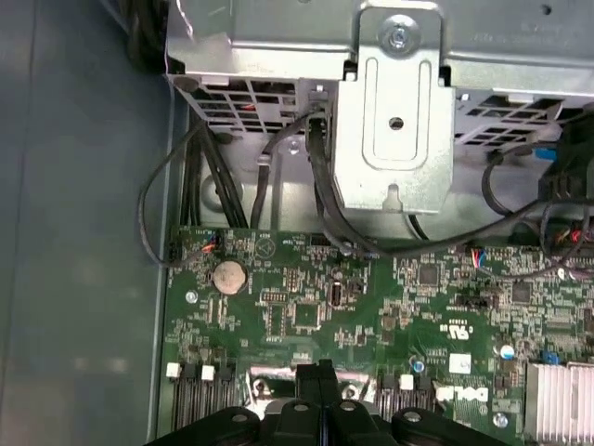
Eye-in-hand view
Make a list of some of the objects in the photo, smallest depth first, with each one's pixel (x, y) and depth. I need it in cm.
1. silver metal bracket: [393, 123], 15.3 cm
2. black cable: [322, 177], 16.0 cm
3. black cable: [145, 45], 16.3 cm
4. black plastic connector: [571, 176], 16.5 cm
5. black cable: [180, 146], 21.3 cm
6. silver heat sink: [560, 405], 21.5 cm
7. black cable: [494, 203], 21.5 cm
8. black cable: [583, 273], 22.5 cm
9. green circuit board: [434, 329], 22.7 cm
10. black cable: [419, 232], 23.2 cm
11. black cable: [220, 171], 24.0 cm
12. black cable: [221, 190], 24.1 cm
13. black cable: [185, 217], 24.2 cm
14. black cable: [264, 169], 24.6 cm
15. black cable: [194, 162], 24.7 cm

